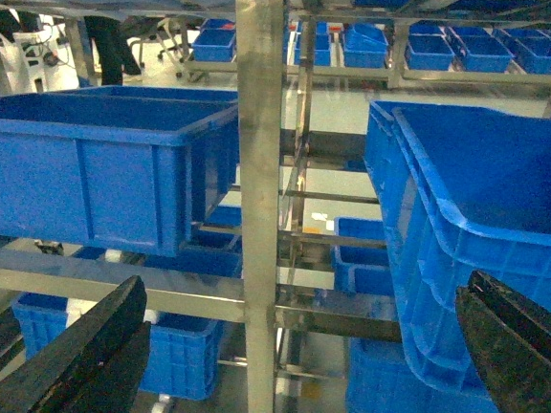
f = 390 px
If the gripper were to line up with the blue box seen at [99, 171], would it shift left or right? left
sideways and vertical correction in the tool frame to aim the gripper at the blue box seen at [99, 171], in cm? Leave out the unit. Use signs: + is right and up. [-22.5, -15.3]
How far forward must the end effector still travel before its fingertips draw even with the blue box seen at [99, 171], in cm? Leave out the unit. 35.7
